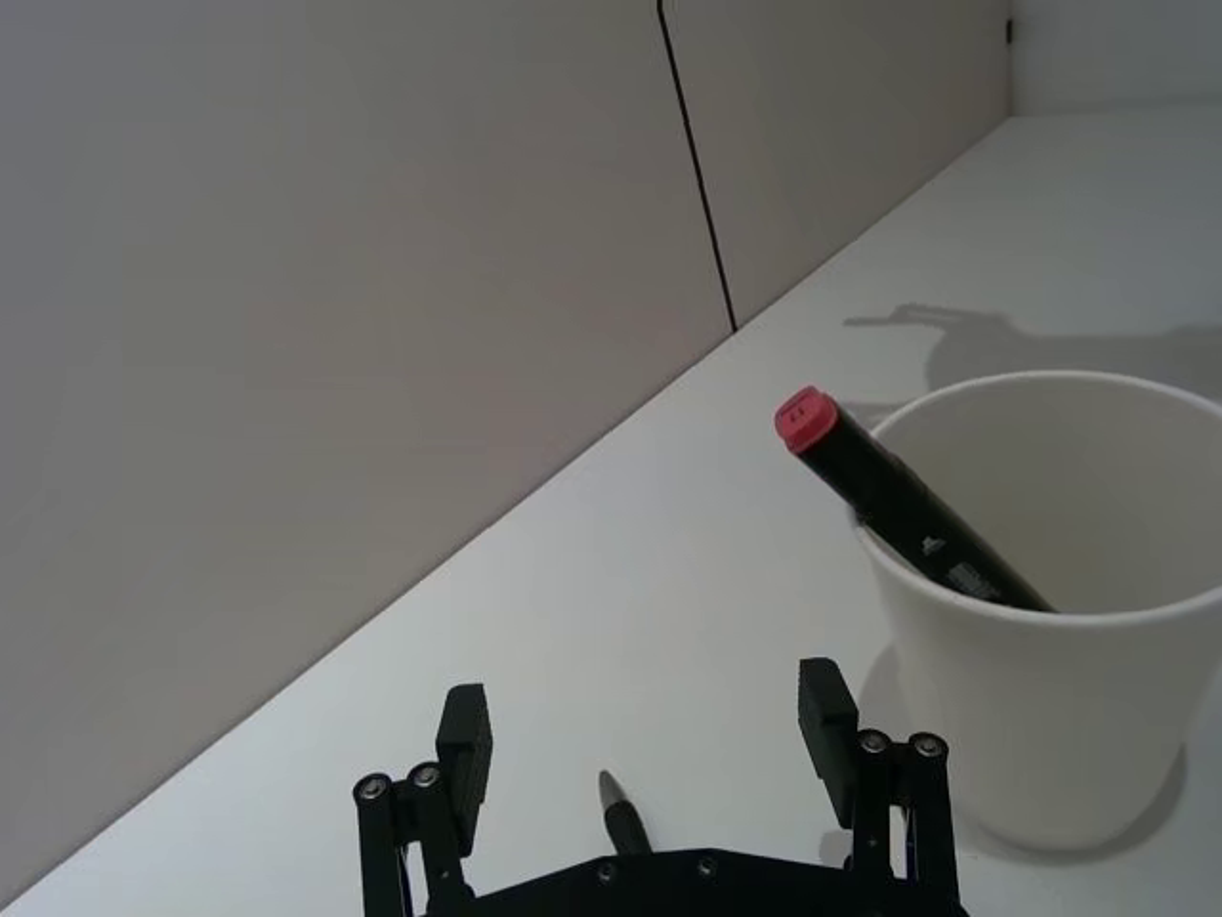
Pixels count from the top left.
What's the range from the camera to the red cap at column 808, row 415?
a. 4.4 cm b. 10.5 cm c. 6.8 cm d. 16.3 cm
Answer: d. 16.3 cm
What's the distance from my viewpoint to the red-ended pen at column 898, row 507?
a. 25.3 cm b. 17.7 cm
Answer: b. 17.7 cm
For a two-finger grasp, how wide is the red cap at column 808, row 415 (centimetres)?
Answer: 1.4 cm
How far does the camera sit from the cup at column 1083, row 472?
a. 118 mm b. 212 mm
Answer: b. 212 mm
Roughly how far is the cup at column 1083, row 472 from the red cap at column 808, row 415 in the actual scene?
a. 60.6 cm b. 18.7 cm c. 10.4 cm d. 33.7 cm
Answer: c. 10.4 cm
